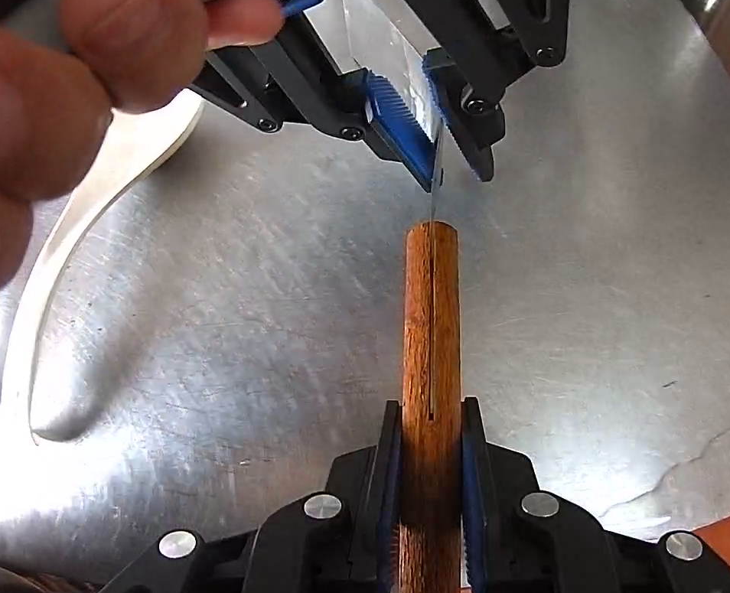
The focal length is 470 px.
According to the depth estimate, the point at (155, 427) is 174 mm from the camera.
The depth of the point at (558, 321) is 167 mm.
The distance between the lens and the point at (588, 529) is 65 mm.
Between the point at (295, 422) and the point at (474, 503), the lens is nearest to the point at (474, 503).
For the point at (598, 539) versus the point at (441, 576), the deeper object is the point at (441, 576).
